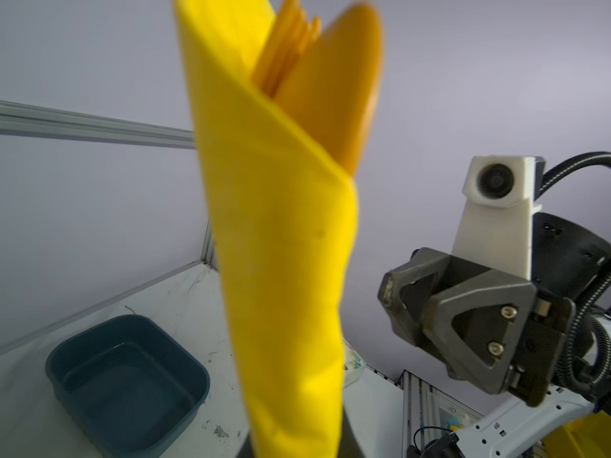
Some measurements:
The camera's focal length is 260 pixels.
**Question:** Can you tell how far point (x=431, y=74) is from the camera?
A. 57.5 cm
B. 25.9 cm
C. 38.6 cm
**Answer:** A

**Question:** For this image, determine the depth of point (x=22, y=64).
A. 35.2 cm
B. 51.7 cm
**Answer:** A

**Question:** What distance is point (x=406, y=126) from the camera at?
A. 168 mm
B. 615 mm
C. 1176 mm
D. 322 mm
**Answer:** B

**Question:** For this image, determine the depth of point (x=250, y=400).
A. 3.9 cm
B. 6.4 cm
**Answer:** B

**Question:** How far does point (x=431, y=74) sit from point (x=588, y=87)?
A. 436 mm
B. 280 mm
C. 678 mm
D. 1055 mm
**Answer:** B

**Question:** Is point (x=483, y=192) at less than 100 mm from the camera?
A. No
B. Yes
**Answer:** A

